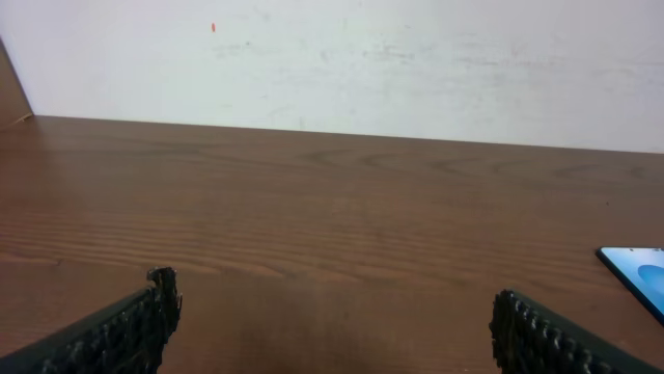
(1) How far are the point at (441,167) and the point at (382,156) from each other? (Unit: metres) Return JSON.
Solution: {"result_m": 0.093}
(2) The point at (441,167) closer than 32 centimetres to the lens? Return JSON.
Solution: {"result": false}
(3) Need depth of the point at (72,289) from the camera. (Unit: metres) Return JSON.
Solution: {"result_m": 0.292}
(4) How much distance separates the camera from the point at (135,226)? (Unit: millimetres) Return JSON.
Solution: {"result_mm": 364}
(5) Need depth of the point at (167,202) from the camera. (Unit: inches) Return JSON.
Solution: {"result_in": 16.0}
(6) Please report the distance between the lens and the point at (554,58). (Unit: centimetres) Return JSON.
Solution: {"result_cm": 53.6}
